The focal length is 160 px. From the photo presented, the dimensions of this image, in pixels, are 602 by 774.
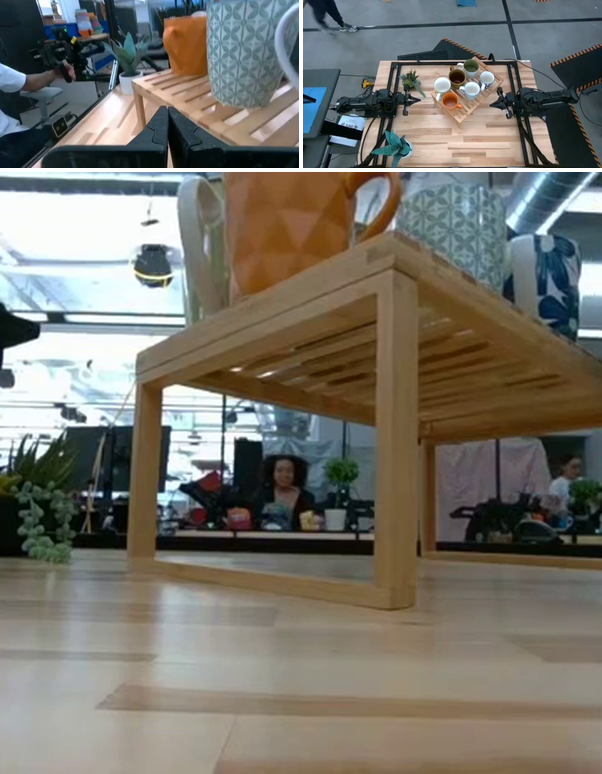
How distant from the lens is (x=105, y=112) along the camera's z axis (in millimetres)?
566

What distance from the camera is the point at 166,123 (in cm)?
7.8

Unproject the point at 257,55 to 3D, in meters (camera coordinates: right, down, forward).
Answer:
(0.097, -0.025, 0.139)

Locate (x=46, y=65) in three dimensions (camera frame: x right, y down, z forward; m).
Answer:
(-0.490, -0.089, 0.768)

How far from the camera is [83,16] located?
9.580 feet

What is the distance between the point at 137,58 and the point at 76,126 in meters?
0.338

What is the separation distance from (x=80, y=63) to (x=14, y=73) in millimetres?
303

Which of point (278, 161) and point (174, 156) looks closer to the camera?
point (278, 161)

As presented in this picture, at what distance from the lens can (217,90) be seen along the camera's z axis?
0.183 m

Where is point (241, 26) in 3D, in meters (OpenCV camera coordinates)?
(0.080, -0.050, 0.136)

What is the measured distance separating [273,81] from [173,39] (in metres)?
0.148

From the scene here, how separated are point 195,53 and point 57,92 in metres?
0.898

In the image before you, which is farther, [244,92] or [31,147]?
[31,147]

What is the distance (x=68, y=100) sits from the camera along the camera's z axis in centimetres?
314.9

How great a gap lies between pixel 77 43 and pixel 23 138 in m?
0.535

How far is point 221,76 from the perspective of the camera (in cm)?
16.9

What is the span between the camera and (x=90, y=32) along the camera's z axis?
10.012ft

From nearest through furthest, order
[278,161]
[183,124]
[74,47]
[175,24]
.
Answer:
1. [278,161]
2. [183,124]
3. [175,24]
4. [74,47]

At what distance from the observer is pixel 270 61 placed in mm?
141

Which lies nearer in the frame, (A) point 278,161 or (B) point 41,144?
(A) point 278,161

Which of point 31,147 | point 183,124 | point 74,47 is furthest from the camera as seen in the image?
point 74,47

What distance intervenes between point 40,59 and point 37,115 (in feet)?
8.371

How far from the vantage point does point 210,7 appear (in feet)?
0.516
